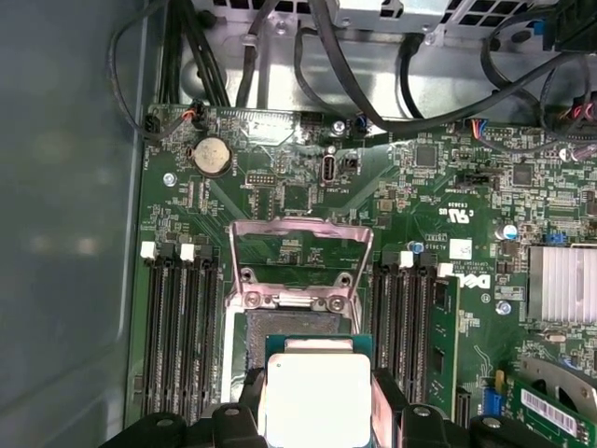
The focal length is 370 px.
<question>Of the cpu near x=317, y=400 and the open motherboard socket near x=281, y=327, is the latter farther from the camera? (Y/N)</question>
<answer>Y</answer>
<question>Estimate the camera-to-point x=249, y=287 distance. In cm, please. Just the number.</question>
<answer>20.5</answer>
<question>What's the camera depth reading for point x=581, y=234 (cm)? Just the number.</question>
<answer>21.6</answer>
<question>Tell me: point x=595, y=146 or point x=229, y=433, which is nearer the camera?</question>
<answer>point x=229, y=433</answer>
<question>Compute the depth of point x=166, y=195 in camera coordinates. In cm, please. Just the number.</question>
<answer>21.0</answer>
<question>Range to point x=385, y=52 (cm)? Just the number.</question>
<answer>23.1</answer>
